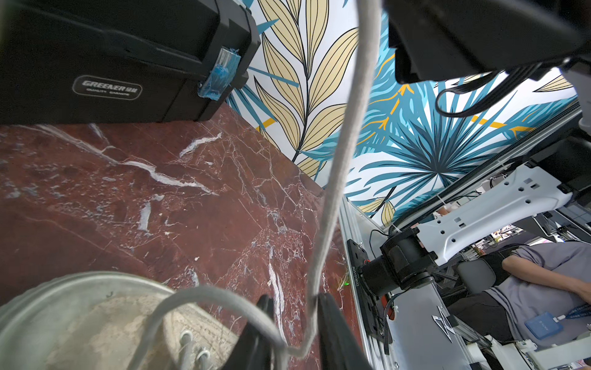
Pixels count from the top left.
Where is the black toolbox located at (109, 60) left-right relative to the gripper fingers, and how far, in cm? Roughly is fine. left 17
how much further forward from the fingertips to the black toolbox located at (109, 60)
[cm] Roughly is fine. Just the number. 15
